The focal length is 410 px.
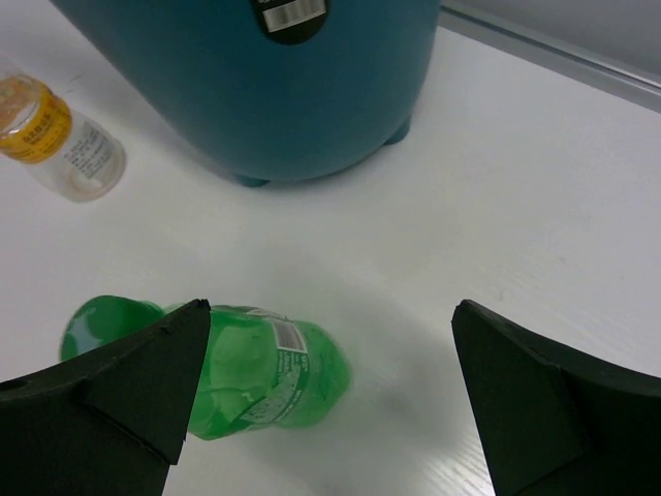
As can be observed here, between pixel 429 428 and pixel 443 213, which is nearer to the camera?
pixel 429 428

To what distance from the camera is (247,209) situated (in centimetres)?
31.6

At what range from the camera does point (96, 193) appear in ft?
1.107

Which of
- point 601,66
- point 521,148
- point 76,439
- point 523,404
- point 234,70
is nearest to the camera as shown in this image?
point 76,439

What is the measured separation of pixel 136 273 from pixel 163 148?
0.372ft

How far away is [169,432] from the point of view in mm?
114

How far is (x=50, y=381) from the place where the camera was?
7.9 cm

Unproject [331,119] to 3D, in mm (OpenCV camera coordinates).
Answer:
(-4, -75, 228)

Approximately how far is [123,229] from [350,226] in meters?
0.185

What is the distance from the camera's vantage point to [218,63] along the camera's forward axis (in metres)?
0.177

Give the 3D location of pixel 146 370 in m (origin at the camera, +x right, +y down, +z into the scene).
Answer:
(-0.048, 0.029, 0.100)

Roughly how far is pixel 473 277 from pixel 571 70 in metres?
0.201

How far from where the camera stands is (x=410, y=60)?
0.749 ft

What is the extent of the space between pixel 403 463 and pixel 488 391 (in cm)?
14.9

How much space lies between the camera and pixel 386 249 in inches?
11.34

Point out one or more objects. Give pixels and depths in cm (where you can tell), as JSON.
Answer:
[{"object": "orange bottle", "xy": [52, 134], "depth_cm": 28.6}, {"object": "green bottle", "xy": [258, 377]}]

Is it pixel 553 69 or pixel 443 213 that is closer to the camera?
pixel 443 213

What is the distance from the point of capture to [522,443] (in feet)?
0.318
